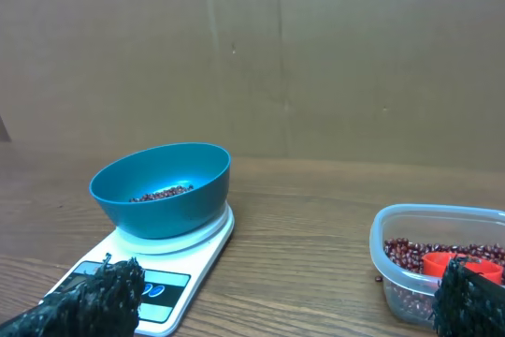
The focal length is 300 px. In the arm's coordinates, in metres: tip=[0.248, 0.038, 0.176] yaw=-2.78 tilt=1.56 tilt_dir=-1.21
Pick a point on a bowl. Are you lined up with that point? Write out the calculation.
Bowl: pixel (185, 164)
Spot straight below the gripper: below the image
Error right in the image ≈ -0.171 m
Error up in the image ≈ 0.347 m
Image right, in the arm's axes = (cos(yaw), sin(yaw)) = (cos(-2.78), sin(-2.78)) = (-0.935, -0.354)
Image up, in the arm's axes = (-sin(yaw), cos(yaw)) = (0.354, -0.935)
Move = error right × image right + error up × image up = -0.171 × (-0.935, -0.354) + 0.347 × (0.354, -0.935) = (0.283, -0.264) m
Target = tip + move = (0.248, 0.038) + (0.283, -0.264) = (0.531, -0.226) m
Length of the move = √(0.283² + (-0.264)²) = 0.387 m
Lined up (within 0.02 m)? 0.387 ≥ 0.02, so no
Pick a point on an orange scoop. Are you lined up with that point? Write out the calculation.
Orange scoop: pixel (437, 258)
Spot straight below the gripper: below the image
Error right in the image ≈ 0.136 m
Error up in the image ≈ 0.161 m
Image right, in the arm's axes = (cos(yaw), sin(yaw)) = (cos(-2.78), sin(-2.78)) = (-0.935, -0.354)
Image up, in the arm's axes = (-sin(yaw), cos(yaw)) = (0.354, -0.935)
Move = error right × image right + error up × image up = 0.136 × (-0.935, -0.354) + 0.161 × (0.354, -0.935) = (-0.070, -0.199) m
Target = tip + move = (0.248, 0.038) + (-0.070, -0.199) = (0.178, -0.161) m
Length of the move = √((-0.070)² + (-0.199)²) = 0.211 m
Lined up (within 0.02 m)? 0.211 ≥ 0.02, so no
